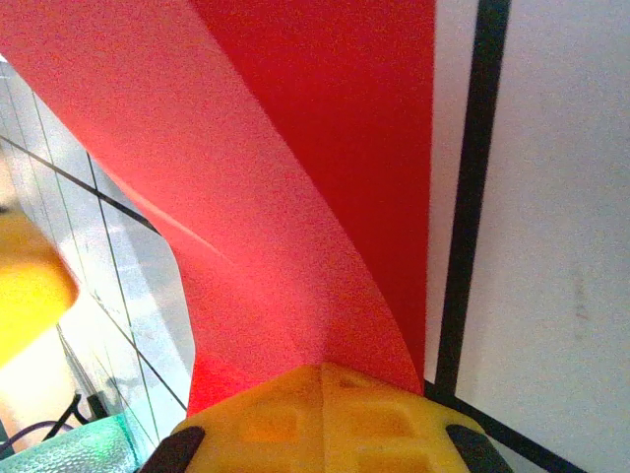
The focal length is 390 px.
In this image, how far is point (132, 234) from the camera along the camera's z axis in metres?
0.148

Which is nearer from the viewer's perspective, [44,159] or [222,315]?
[222,315]

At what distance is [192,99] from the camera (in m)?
0.082

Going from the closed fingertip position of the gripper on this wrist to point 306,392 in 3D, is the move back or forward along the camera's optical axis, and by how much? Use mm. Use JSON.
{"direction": "back", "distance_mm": 19}

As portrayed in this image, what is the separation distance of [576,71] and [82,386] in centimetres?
62.2

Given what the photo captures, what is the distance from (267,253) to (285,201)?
0.59 inches

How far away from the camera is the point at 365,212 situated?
6.0 centimetres

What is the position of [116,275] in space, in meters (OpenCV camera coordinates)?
(-0.097, 0.017, 0.190)

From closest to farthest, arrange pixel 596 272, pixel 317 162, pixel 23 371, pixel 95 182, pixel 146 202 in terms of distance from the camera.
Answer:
pixel 596 272
pixel 317 162
pixel 146 202
pixel 95 182
pixel 23 371

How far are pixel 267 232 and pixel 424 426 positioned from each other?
0.045 metres

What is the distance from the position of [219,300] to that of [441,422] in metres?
0.067

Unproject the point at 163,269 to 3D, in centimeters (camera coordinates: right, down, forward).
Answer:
(-5.2, 1.0, 13.4)

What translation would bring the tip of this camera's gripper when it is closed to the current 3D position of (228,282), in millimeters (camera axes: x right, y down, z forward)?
(-24, -24, 6)

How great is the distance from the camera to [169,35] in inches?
3.06

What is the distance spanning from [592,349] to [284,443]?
43 mm

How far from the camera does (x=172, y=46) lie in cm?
7.9

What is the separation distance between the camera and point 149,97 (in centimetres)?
9.4

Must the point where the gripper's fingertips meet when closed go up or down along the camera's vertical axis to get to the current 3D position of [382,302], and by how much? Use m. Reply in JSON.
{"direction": "up", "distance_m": 0.024}

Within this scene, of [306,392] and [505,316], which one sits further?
[306,392]

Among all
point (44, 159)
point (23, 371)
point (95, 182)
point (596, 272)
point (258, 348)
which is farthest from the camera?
point (23, 371)

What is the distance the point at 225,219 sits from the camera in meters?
0.090

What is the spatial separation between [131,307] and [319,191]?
0.527 ft

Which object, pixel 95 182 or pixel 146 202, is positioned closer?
pixel 146 202

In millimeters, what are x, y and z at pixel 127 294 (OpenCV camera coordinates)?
(-90, 26, 187)

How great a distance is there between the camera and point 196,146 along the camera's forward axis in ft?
0.287

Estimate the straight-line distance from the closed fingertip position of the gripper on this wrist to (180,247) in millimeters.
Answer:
57

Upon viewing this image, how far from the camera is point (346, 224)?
0.208ft
